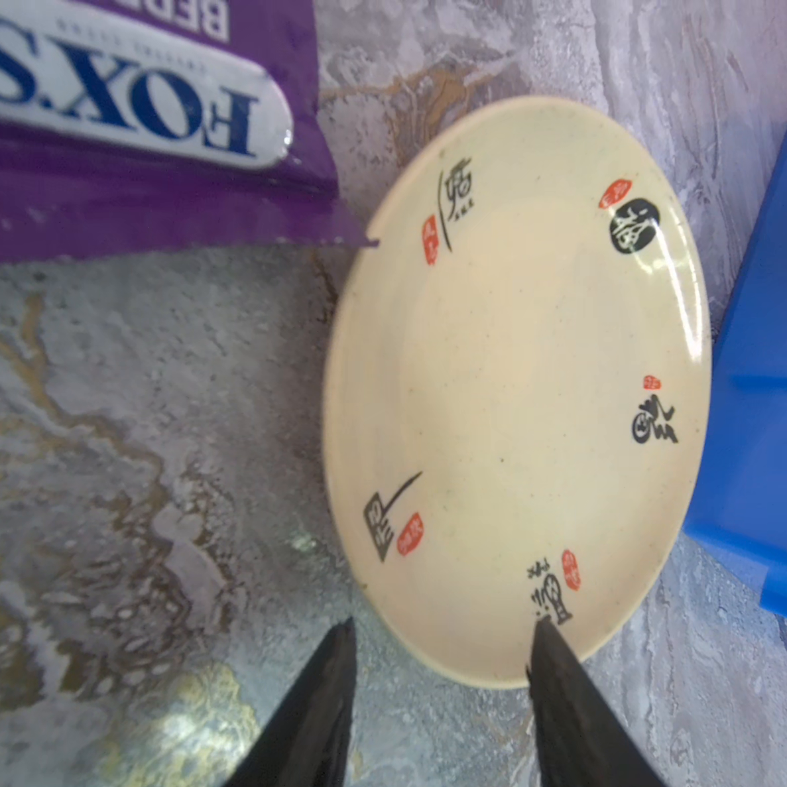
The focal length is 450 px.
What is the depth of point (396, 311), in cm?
10.3
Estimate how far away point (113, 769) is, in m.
0.087
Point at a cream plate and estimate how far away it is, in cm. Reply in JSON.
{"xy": [516, 385], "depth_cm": 13.6}
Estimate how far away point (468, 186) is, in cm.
11.2
